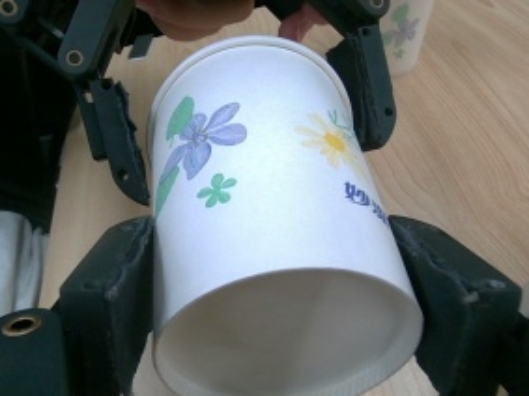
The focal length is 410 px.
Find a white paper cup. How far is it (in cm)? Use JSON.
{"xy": [288, 316], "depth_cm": 7.2}
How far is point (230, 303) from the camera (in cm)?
6.9
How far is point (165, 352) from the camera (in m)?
0.075
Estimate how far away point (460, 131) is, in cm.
27.9
